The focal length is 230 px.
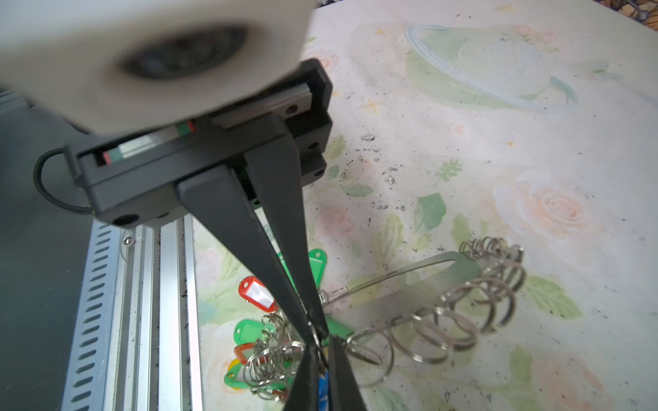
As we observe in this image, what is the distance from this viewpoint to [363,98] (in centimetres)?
34.6

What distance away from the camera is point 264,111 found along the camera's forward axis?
99 millimetres

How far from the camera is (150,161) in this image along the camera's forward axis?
0.08 m

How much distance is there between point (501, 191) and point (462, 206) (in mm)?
47

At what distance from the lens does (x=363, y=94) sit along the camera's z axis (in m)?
0.35

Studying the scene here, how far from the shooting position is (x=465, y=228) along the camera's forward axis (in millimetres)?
239

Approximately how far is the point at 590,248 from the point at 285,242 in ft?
0.97

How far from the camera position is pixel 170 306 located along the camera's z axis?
0.795 feet

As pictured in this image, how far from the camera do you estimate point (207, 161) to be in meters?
0.09

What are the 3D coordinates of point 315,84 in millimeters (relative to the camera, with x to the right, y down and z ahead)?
(-3, -57, 106)

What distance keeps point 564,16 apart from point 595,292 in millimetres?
439

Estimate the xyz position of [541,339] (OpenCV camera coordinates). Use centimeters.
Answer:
(18.2, 9.4, 19.1)

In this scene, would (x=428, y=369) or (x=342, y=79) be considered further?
(x=342, y=79)

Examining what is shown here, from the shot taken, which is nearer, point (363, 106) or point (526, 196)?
point (526, 196)

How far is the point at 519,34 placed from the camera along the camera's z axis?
0.37 meters

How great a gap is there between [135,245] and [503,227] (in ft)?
1.35

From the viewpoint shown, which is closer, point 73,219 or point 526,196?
point 526,196

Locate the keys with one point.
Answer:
[323,389]
